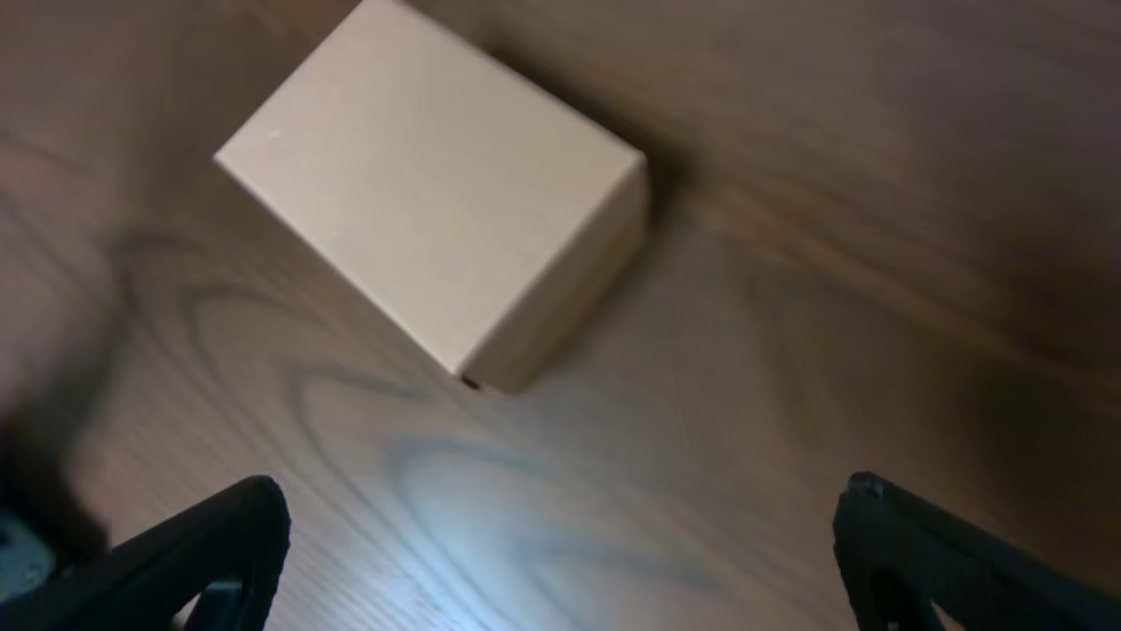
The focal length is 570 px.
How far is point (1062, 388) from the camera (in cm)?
29.6
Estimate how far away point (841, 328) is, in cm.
32.5
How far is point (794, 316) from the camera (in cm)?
33.2
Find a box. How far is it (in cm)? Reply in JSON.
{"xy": [452, 186], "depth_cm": 27.7}
